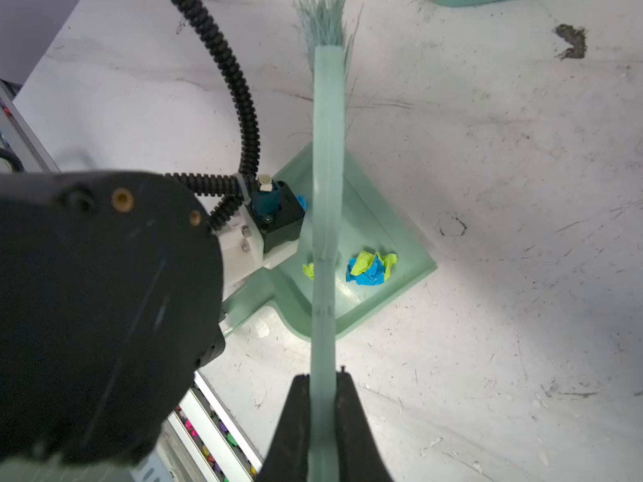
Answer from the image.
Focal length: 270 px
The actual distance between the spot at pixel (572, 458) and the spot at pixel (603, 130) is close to 232 mm.
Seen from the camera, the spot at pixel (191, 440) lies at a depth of 282 mm.
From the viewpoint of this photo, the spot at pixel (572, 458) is 203 mm away.
